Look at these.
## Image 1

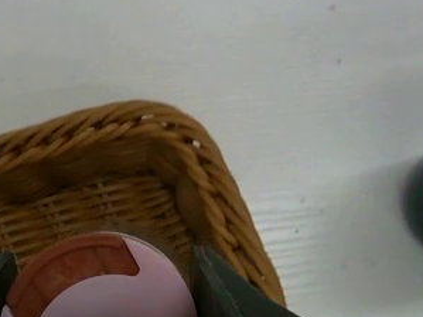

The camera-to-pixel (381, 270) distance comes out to 28.4 cm.
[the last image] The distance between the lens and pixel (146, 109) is 22.9 cm.
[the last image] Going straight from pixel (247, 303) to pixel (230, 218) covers 11.9 cm.
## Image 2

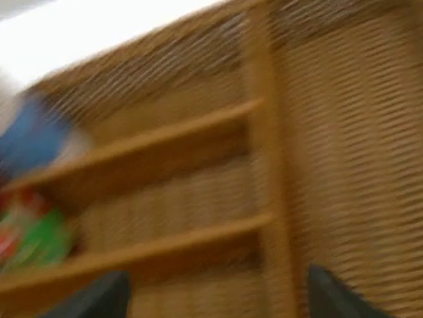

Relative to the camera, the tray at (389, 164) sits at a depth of 30.9 cm.
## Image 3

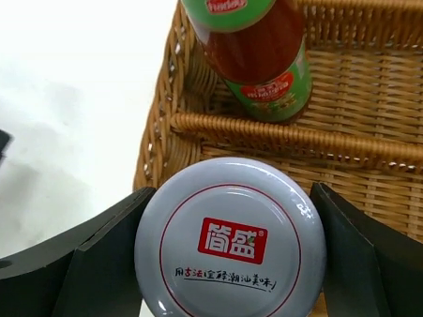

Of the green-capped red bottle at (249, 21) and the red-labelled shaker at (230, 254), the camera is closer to the red-labelled shaker.
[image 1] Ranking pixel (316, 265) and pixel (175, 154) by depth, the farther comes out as pixel (316, 265).
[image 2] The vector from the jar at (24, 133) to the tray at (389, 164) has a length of 26.9 cm.
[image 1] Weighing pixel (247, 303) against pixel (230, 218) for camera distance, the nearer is pixel (247, 303).
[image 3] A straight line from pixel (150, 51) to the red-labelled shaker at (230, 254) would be 25.3 cm long.
